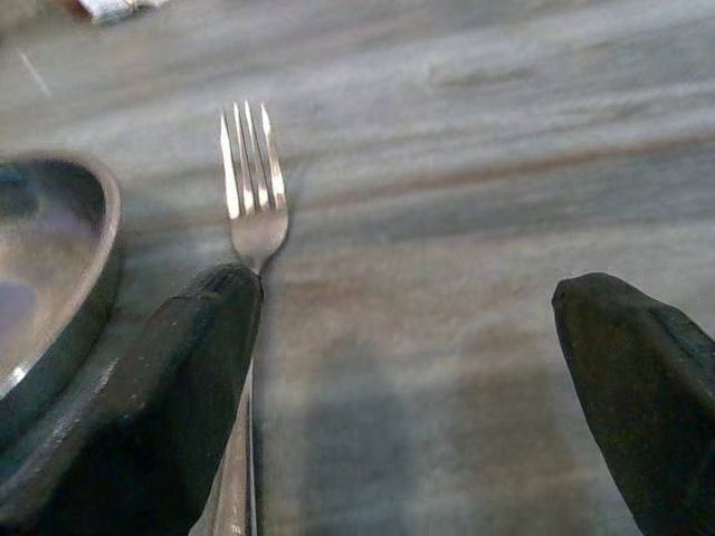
Question: Now determine: the spot at (x=25, y=258) or the spot at (x=173, y=388), which is farther from the camera?
Answer: the spot at (x=25, y=258)

Question: What depth does the camera see the spot at (x=226, y=343) at? Report lengths in centimeters.
Answer: about 7.8 cm

Question: At what distance from the camera does the spot at (x=383, y=65) appear? Report lengths in centimeters.
Answer: about 22.9 cm

Question: Give the depth of the spot at (x=318, y=422) relative to the camera. Report lengths in centimeters.
Answer: about 11.2 cm

Question: Can you tell how far the spot at (x=353, y=74) is from the camera? Report lengths in centimeters.
Answer: about 22.9 cm

